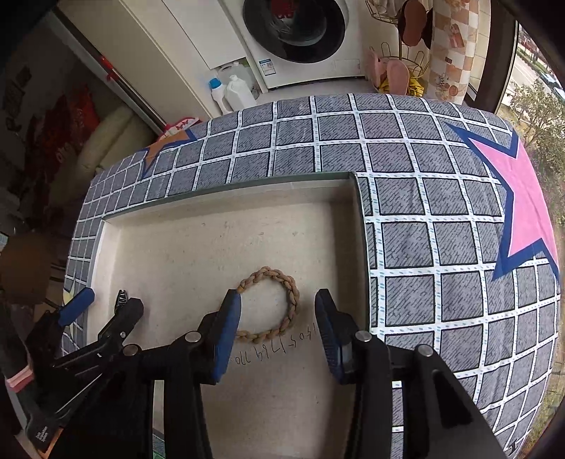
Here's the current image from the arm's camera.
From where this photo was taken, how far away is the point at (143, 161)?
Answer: The camera is 26.7 cm from the point at (143, 161).
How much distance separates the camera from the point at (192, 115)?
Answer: Roughly 91.2 cm from the viewpoint.
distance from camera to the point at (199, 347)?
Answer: Approximately 7.2 cm.
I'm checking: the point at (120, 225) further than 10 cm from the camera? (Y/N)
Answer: Y.
